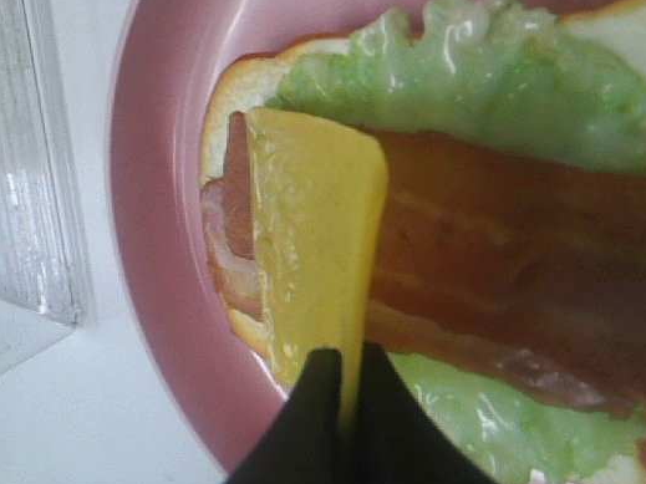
Seen from the camera, the point at (196, 340) lies at a depth of 21.1 cm.
distance from the point at (229, 24) to the point at (196, 340) is roughly 10.2 cm
The photo places the point at (552, 395) at a depth of 13.5 cm.
Of the point at (323, 57) and the point at (229, 24), the camera is closer to the point at (323, 57).
The depth of the point at (153, 434) is 28.9 cm.
Relative to the camera, the point at (426, 330) sits at a depth of 14.8 cm.
The point at (468, 71) lies at roughly 12.9 cm from the camera.
